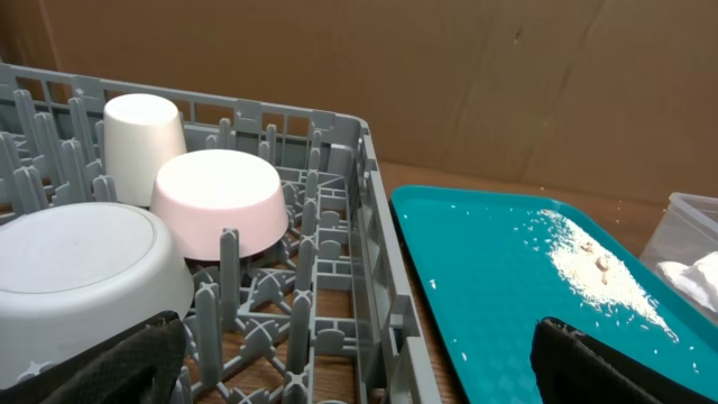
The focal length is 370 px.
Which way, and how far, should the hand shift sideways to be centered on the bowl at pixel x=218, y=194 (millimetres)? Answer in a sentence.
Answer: I need to move sideways to line up with the bowl at pixel x=218, y=194, and the move is 108 mm left.
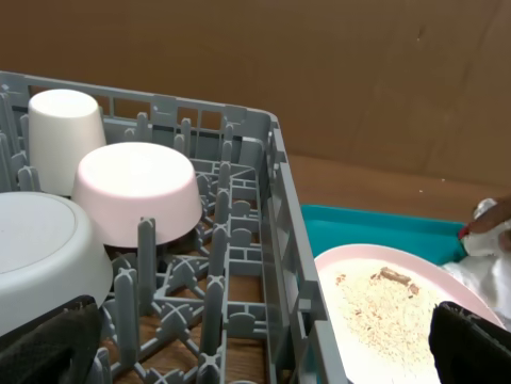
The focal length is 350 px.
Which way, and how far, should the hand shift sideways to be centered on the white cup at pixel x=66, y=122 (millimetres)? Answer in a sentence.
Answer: I need to move sideways to line up with the white cup at pixel x=66, y=122, and the move is 181 mm left.
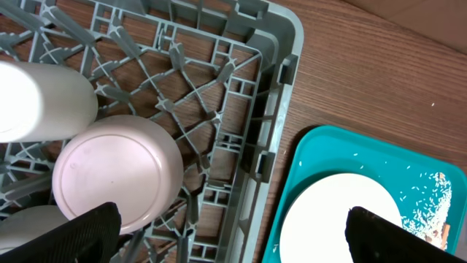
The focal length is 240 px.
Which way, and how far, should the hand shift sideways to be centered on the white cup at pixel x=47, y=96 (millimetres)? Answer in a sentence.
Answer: I need to move sideways to line up with the white cup at pixel x=47, y=96, and the move is 137 mm left.
